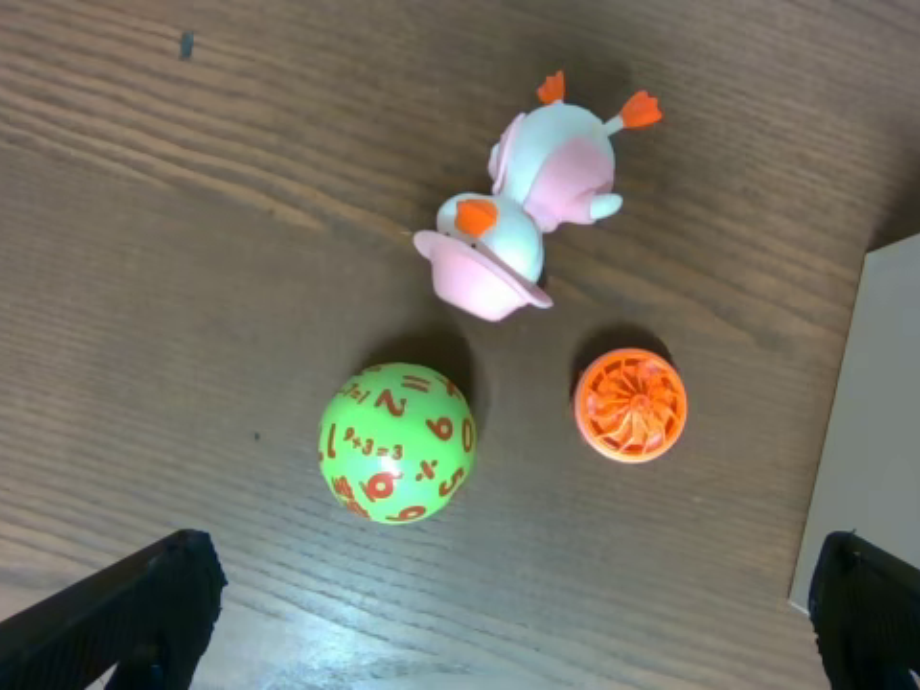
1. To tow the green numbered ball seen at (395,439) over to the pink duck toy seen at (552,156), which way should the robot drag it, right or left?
Right.
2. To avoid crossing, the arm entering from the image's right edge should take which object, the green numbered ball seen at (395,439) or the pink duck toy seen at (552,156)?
The pink duck toy.
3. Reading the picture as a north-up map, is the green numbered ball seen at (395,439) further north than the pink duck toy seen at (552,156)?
No.
